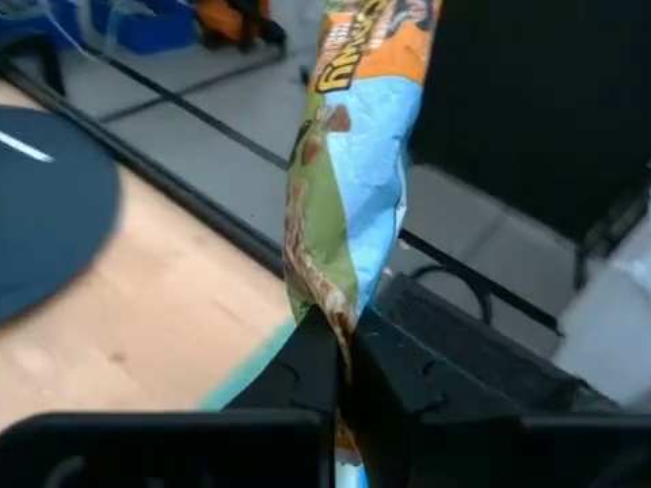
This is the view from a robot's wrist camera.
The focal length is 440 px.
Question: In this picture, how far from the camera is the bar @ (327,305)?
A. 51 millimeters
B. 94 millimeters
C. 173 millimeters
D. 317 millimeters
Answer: B

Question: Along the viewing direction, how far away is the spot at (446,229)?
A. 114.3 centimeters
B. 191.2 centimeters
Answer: B

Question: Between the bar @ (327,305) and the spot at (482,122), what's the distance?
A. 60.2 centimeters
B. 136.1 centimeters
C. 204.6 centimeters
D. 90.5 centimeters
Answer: C

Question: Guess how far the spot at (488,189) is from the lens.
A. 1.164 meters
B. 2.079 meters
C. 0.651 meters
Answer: B

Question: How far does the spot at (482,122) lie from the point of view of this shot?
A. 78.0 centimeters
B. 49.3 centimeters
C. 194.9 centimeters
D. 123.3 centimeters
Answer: C

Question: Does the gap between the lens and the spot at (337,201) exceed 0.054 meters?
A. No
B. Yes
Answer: B

